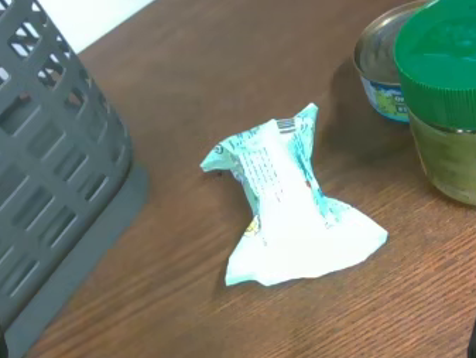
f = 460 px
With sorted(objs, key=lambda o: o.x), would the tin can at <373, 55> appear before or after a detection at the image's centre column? After
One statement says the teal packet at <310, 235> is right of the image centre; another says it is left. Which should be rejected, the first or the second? The second
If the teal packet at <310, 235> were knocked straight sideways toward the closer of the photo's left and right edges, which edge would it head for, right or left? Right
